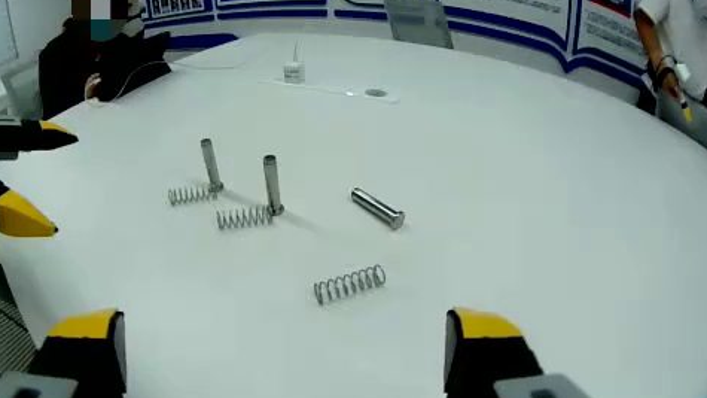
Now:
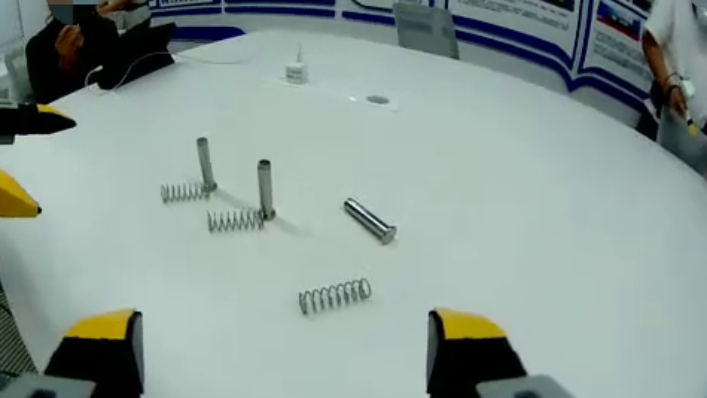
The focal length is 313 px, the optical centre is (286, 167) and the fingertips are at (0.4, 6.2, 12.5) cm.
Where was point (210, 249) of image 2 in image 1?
[218, 248]
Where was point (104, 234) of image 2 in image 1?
[113, 241]
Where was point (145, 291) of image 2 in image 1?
[150, 293]
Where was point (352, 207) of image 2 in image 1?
[359, 196]
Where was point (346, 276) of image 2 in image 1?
[358, 264]
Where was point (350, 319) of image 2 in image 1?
[364, 308]
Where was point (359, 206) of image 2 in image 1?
[366, 195]
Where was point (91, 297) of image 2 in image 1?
[96, 302]
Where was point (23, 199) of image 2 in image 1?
[38, 219]
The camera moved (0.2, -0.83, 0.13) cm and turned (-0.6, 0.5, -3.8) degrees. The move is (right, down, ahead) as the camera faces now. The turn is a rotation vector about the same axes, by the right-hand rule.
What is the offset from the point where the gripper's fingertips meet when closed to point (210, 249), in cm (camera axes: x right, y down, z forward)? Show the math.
Same point in image 1: (218, 248)
Lens distortion: small
Without the rotation = (218, 248) rotated by (0.6, -0.5, 3.8) degrees = (210, 240)
Parallax in y = 240 - 249 = -9 px, too small to triangulate
Depth by eye ≈ 25.6 cm
Right of the camera ≈ -6.5 cm
Down from the camera ≈ 7.0 cm
From the fingertips = (right, down, depth) - fingertips = (-6.5, 7.0, 25.6) - (0.4, 6.2, 12.5) = (-6.9, 0.8, 13.1) cm
Between the fingers? no
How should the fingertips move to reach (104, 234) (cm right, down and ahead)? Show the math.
Same point in image 1: (113, 241)
Lens distortion: too large to triangulate
Depth by eye ≈ 26.4 cm
Right of the camera ≈ -17.8 cm
Down from the camera ≈ 6.6 cm
From the fingertips = (right, down, depth) - fingertips = (-17.8, 6.6, 26.4) - (0.4, 6.2, 12.5) = (-18.2, 0.4, 13.9) cm
Between the fingers? no
